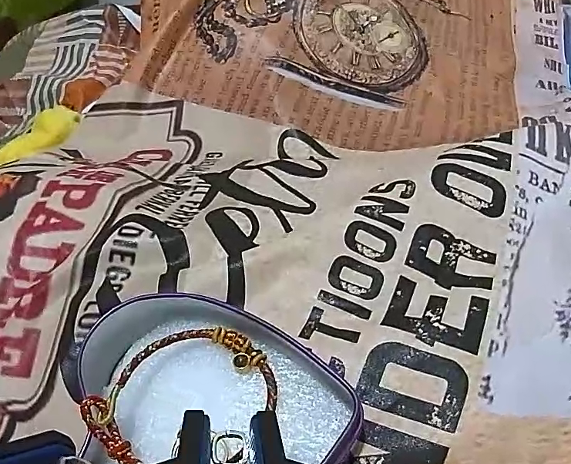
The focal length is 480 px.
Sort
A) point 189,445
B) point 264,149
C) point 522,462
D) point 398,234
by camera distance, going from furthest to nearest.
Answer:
point 264,149
point 398,234
point 522,462
point 189,445

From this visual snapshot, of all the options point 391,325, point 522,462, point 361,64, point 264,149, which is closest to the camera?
point 522,462

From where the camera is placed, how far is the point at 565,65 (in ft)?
1.389

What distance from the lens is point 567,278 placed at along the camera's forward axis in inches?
7.38

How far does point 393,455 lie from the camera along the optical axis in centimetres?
15.3

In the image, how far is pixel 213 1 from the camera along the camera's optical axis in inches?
16.00

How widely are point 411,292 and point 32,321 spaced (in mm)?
177

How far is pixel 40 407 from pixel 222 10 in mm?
364

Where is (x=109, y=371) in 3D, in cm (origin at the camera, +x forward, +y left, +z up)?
(15.4, 6.2, -4.8)

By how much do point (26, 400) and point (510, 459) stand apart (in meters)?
0.204

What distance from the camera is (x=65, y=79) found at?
77.5cm

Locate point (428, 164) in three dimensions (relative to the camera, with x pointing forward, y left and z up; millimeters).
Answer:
(241, -75, 37)

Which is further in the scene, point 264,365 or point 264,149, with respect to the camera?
point 264,149

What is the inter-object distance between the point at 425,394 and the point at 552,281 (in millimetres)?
82

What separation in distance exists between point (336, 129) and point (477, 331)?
0.779ft

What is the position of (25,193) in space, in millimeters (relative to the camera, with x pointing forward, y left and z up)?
(252, 151, 27)

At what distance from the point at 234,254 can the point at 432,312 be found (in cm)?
9.3

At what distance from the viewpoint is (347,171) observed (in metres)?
0.314

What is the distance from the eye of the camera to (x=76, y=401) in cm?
18.0

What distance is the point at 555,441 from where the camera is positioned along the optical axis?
13.0 cm

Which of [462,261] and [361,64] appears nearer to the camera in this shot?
[462,261]

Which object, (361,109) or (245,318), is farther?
(361,109)

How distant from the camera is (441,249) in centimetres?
20.7
